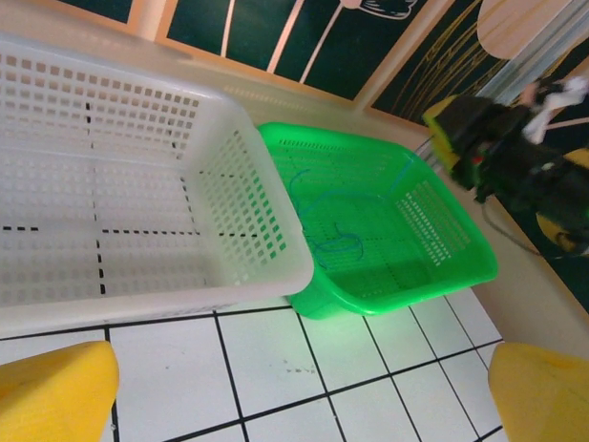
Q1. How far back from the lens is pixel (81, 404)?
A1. 8.0 cm

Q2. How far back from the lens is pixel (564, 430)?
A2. 7.0 cm

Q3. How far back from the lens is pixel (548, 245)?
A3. 63.8 cm

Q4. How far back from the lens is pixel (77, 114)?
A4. 38.2 cm

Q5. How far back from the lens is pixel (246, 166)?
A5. 40.9 cm

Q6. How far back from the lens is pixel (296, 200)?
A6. 55.1 cm

